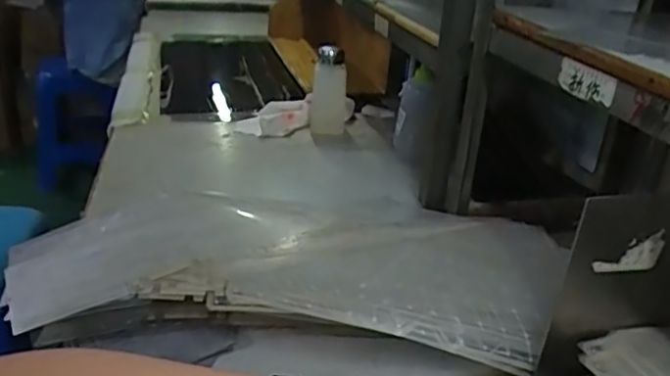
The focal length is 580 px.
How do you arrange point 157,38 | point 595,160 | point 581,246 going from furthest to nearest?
point 157,38 → point 595,160 → point 581,246

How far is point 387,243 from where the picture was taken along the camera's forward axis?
516mm

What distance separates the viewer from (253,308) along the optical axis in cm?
43.2

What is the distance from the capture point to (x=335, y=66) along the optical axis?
92.0 cm

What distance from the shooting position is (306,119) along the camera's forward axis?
3.162ft

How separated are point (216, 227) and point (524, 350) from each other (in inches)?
10.63

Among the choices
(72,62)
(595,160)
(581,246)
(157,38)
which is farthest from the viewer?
(72,62)

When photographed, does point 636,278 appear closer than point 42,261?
Yes

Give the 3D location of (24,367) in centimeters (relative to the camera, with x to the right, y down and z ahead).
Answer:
(-17.0, 9.9, 31.7)

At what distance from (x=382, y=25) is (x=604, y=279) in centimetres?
50.1

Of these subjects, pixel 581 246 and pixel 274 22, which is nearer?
pixel 581 246

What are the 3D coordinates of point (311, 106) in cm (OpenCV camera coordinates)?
(-3.9, -13.4, 94.3)

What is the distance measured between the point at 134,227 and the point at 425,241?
0.260 m

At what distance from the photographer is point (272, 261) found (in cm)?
48.4

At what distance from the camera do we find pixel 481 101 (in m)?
0.585

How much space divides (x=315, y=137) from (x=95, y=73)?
91.2 centimetres

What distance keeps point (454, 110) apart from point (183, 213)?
0.317m

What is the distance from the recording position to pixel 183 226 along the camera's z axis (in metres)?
0.504

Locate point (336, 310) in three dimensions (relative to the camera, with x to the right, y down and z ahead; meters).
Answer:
(0.001, 0.093, 0.434)

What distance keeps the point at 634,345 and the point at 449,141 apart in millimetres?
298

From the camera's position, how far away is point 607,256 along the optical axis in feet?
1.334

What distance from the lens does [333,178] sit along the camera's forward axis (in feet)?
2.673

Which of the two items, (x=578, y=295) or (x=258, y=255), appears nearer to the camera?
(x=578, y=295)
